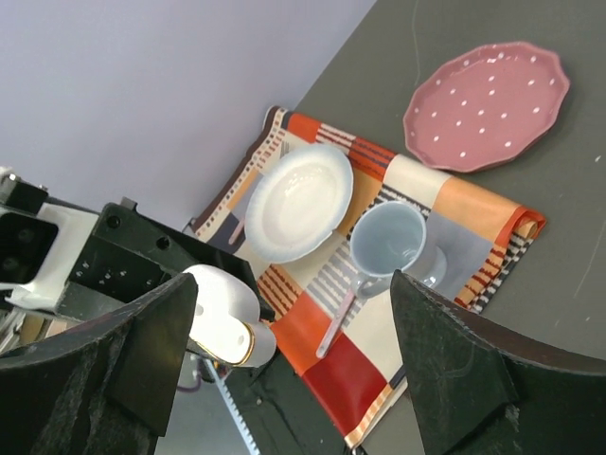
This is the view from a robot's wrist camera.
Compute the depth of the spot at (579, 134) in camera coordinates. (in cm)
I'd estimate 40.6 centimeters.

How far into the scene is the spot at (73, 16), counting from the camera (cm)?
Maybe 54.7 centimeters.

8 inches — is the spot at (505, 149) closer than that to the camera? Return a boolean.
false

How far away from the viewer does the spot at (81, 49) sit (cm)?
Estimated at 57.1 centimeters.

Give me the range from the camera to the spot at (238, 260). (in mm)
Its depth is about 263 millimeters.

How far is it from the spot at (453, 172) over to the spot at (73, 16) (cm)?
About 59.4 centimeters, straight-line.

